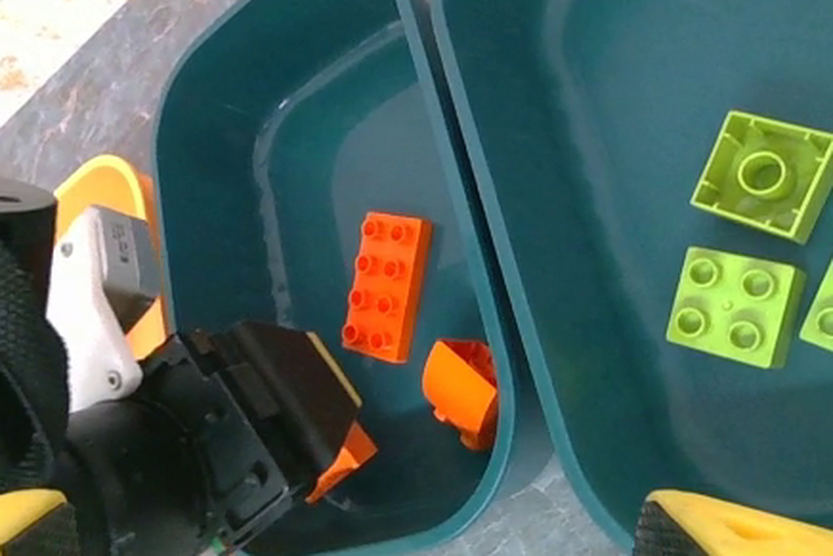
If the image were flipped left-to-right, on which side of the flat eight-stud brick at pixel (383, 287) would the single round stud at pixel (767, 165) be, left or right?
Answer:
Left.
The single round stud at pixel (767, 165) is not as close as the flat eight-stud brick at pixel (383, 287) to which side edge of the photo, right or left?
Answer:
Left.
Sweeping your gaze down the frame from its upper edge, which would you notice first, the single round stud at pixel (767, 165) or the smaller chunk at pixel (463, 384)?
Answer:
The single round stud.
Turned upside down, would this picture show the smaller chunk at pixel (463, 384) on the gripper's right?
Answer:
No.
